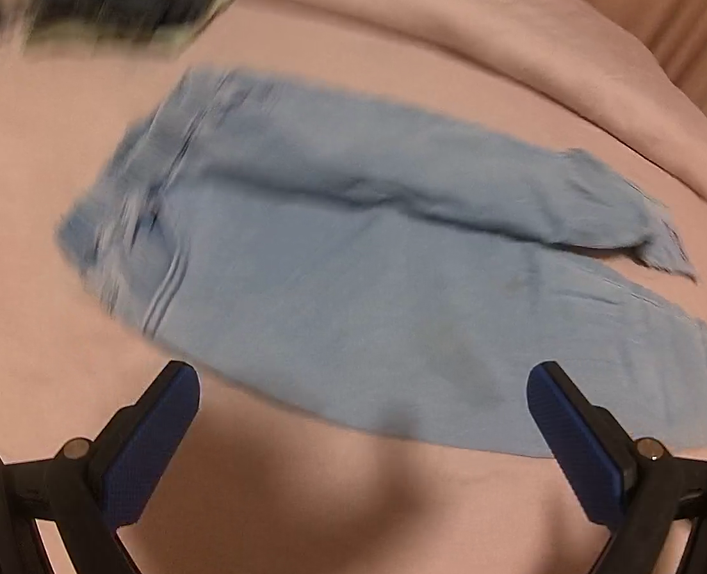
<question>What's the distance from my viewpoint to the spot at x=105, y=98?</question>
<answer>0.342m.</answer>
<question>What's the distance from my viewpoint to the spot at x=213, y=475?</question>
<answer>0.175m.</answer>
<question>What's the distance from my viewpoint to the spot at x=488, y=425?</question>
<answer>0.206m.</answer>
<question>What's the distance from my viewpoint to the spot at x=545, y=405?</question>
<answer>0.098m.</answer>
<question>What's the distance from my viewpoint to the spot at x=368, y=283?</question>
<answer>0.243m.</answer>
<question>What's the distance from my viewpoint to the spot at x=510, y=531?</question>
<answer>0.173m.</answer>
